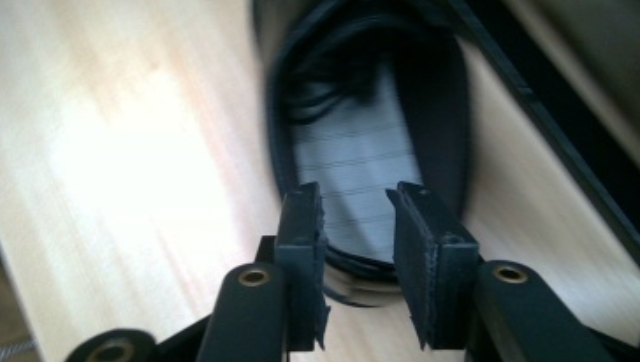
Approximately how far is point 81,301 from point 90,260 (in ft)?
0.075

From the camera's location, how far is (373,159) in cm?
22.3

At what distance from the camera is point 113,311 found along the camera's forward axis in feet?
0.706

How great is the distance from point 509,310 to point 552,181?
0.191 m

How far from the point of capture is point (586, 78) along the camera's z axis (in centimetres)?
22.3

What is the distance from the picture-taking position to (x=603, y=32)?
228 mm

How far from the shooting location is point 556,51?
0.228 meters

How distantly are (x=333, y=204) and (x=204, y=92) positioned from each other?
108 mm

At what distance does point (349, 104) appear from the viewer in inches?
9.03

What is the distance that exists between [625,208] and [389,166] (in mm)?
132

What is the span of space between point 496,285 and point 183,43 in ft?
0.800

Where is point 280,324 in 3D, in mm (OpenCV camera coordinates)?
(-6, 22, 58)

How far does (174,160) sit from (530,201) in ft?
0.689

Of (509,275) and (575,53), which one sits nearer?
(509,275)

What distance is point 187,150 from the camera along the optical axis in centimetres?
23.3

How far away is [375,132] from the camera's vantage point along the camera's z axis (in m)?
0.225

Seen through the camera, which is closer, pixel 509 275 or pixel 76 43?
pixel 509 275

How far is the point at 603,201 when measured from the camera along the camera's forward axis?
0.690 ft

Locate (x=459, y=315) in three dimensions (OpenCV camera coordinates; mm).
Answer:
(28, 27, 75)

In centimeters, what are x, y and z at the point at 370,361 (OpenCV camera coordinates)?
(2.7, 9.7, 20.2)

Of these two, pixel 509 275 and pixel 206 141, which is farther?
pixel 206 141
